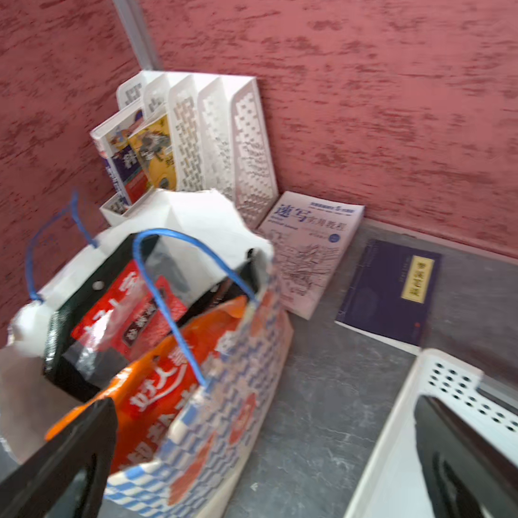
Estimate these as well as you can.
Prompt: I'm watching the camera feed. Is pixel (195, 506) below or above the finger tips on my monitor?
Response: Below

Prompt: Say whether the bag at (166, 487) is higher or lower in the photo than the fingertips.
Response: Lower

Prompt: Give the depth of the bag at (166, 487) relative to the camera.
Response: Around 23.8 centimeters

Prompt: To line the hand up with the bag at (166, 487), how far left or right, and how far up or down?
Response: Left 7.1 centimeters; down 17.5 centimeters

